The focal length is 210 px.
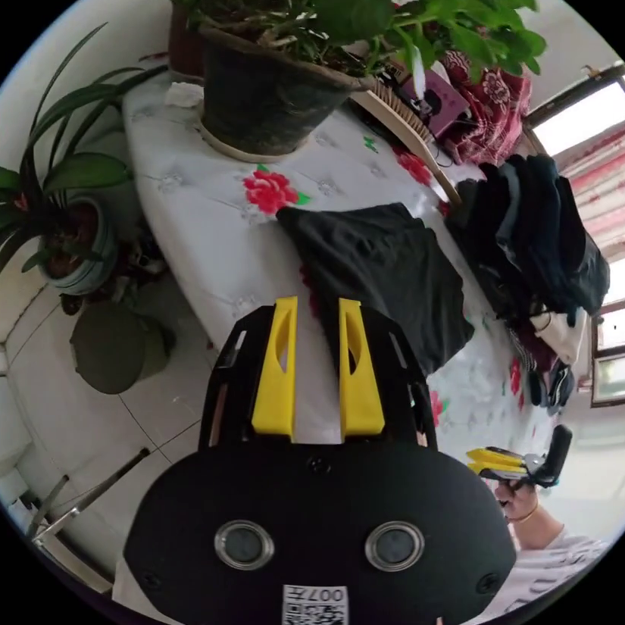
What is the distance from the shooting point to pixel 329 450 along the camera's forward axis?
0.052m

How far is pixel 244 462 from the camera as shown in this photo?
4.9cm

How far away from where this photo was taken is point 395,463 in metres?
0.047

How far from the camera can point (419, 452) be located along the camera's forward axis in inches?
1.91

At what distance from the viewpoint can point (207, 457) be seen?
49 mm

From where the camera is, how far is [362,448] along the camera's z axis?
51 millimetres

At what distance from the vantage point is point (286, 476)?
0.046 m

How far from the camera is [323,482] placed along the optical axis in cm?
4.4
